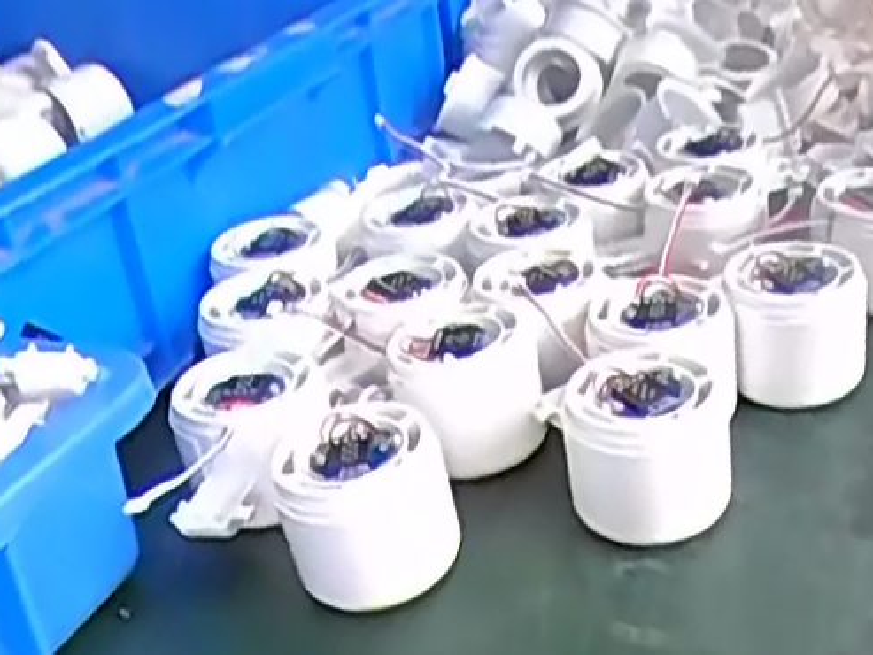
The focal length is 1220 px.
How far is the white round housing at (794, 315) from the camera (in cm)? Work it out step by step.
Opposite edges: (794, 241), (794, 409)
True span ≈ 7.0 cm
Span in pixels = 409 - 241 = 168 px
Depth = focal length × true span / span in pixels = 1220 × 7.0 / 168 = 50.8 cm
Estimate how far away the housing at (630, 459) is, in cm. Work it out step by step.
Opposite edges: (641, 348), (641, 546)
True span ≈ 7.3 cm
Span in pixels = 546 - 348 = 198 px
Depth = focal length × true span / span in pixels = 1220 × 7.3 / 198 = 45.0 cm
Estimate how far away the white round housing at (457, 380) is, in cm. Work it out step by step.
Opposite edges: (466, 303), (466, 480)
True span ≈ 7.2 cm
Span in pixels = 480 - 303 = 177 px
Depth = focal length × true span / span in pixels = 1220 × 7.2 / 177 = 49.6 cm
